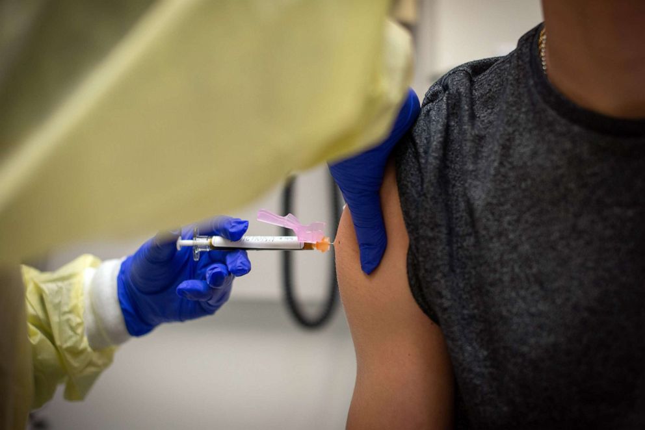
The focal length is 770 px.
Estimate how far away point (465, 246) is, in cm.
46.8
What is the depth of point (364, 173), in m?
0.51
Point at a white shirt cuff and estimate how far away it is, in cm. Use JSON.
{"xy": [103, 306], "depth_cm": 69.9}
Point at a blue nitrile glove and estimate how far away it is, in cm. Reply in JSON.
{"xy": [368, 186], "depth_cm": 51.5}
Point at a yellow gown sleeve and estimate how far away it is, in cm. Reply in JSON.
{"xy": [61, 332], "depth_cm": 69.4}
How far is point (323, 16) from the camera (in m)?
0.35
